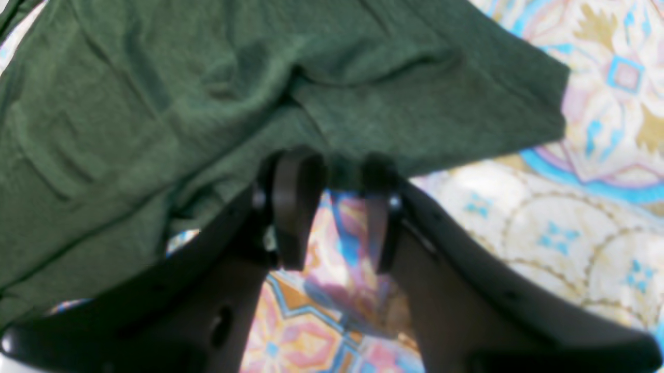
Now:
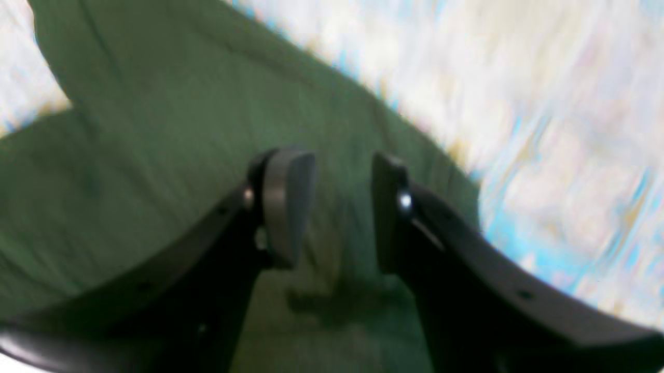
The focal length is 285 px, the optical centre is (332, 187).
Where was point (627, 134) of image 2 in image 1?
out of view
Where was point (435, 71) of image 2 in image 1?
[571, 27]
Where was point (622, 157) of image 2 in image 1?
out of view
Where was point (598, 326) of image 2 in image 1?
on the gripper
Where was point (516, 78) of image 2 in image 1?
out of view
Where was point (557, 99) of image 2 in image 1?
out of view
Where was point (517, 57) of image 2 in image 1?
out of view
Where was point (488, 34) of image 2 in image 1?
out of view
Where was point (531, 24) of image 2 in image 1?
out of view
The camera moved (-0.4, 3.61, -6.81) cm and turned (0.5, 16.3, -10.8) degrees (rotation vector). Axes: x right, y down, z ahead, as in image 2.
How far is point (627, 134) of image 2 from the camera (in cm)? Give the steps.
Same point in image 1: out of view, so can't triangulate
Estimated depth ≈ 18.5 cm
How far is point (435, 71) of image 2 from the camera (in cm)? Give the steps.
Same point in image 1: (571, 27)
Lens distortion: small
Corrected for the turn = (571, 27) rotated by (-0.5, -16.3, 10.8) degrees = (476, 90)
Shift in x = 476 - 435 = 41 px
Pixels from centre = 476 - 332 = 144 px
Depth = (focal length * move right - pixels from centre * move ahead) / shift = (285 * (-0.4) - 144 * (-6.81)) / 41 = (-114 - (-980.64)) / 41 = 866.64 / 41 = 21.1 cm
